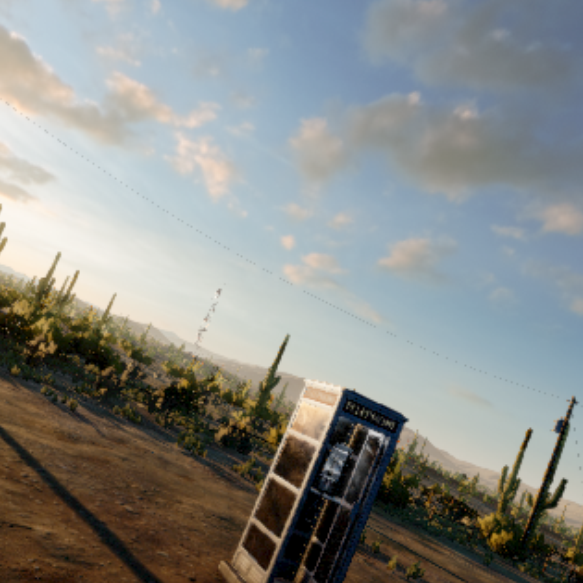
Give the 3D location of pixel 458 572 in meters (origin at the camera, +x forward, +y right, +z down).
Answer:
(15.93, 4.69, 8.04)

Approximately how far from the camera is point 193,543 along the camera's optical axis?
26.2 feet

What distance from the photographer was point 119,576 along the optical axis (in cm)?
579

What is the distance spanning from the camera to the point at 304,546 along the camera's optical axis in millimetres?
7635

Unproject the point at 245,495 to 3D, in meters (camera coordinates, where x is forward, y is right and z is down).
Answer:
(13.83, -1.11, 5.01)

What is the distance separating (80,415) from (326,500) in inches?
364

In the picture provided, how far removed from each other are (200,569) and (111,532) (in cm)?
118

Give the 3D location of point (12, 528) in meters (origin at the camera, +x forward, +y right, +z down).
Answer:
(5.85, -2.86, 2.47)

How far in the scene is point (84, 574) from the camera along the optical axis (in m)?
5.46

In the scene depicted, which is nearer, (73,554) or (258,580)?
(73,554)

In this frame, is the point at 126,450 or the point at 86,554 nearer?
the point at 86,554

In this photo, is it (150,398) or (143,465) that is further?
(150,398)

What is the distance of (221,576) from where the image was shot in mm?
7030

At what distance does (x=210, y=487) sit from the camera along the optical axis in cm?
1285

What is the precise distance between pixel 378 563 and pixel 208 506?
4128 millimetres

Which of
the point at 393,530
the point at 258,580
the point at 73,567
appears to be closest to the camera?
the point at 73,567

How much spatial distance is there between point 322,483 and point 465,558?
52.1ft

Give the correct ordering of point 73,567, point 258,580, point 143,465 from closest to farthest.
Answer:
point 73,567, point 258,580, point 143,465

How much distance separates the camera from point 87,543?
6.31 metres

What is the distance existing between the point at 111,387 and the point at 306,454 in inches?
624

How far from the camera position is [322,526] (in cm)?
760

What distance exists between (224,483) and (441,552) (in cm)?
914

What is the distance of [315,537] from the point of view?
760 cm
